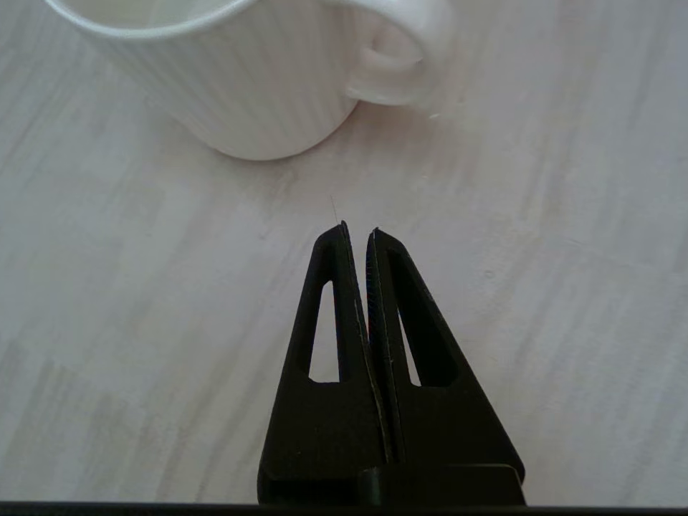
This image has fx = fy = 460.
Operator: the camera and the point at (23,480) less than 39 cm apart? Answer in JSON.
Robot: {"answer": true}
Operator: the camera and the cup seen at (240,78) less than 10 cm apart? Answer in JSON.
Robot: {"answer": false}
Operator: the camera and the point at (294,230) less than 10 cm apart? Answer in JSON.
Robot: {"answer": false}
